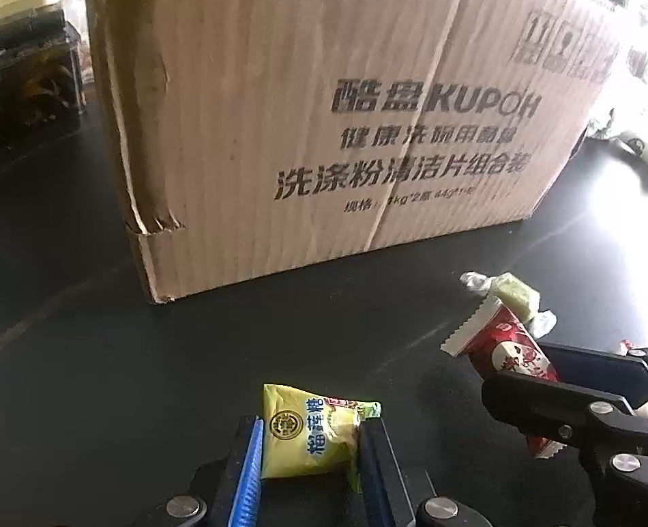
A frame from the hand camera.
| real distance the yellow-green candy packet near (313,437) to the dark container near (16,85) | 31 cm. |
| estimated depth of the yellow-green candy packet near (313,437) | 11 cm. |
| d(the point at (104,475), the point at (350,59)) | 16 cm. |
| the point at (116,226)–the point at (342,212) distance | 12 cm. |
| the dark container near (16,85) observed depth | 23 cm. |
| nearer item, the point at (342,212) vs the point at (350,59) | The point at (350,59). |
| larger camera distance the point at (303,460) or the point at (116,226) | The point at (116,226). |
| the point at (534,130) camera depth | 18 cm. |
